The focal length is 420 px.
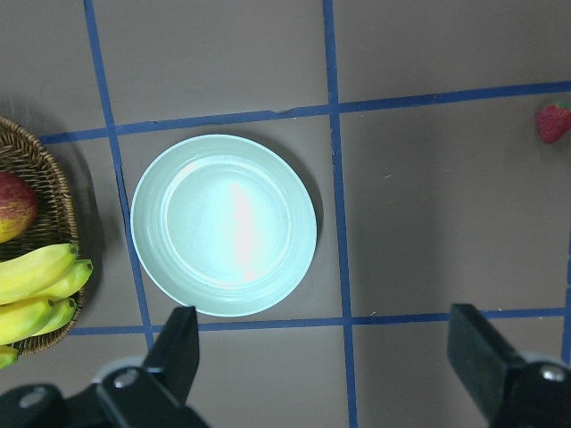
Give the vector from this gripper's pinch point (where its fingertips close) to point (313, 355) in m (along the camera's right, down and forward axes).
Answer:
(0.013, 0.128, 0.329)

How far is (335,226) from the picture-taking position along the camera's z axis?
44.8cm

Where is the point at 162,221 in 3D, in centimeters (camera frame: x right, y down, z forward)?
(-14.1, 1.0, 45.4)

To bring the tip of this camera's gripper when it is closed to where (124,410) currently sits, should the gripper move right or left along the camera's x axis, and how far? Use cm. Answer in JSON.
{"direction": "left", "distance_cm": 4.7}

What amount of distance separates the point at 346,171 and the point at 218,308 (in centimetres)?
20.4

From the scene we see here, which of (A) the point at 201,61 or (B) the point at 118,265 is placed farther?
(B) the point at 118,265

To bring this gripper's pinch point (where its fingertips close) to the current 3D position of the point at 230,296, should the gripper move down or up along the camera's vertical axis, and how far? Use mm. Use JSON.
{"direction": "down", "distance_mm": 55}

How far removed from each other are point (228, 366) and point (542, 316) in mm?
358

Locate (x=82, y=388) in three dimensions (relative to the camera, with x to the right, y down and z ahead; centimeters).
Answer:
(-26.7, 22.4, 52.9)

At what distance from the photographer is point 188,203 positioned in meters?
0.450

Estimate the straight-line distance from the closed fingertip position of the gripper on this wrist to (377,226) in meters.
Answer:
0.297

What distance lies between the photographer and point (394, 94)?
0.412 metres

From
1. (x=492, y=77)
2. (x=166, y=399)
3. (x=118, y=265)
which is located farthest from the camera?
(x=118, y=265)

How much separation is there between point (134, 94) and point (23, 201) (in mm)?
157

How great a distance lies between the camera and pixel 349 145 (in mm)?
427

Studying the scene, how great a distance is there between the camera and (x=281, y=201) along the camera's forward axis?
43.8 centimetres

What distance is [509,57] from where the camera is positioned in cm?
39.5

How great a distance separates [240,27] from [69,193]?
9.55 inches

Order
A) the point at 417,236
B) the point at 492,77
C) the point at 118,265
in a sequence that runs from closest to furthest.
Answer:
the point at 492,77 → the point at 417,236 → the point at 118,265

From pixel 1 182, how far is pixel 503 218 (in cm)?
50.9

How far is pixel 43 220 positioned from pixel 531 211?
1.724ft

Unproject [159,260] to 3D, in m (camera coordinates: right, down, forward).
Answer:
(-0.146, 0.053, 0.459)

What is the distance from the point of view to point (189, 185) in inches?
17.45

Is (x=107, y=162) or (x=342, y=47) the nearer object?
(x=342, y=47)

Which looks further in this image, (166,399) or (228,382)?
(228,382)

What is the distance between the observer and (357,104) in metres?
0.417

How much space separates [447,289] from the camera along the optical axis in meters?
0.454
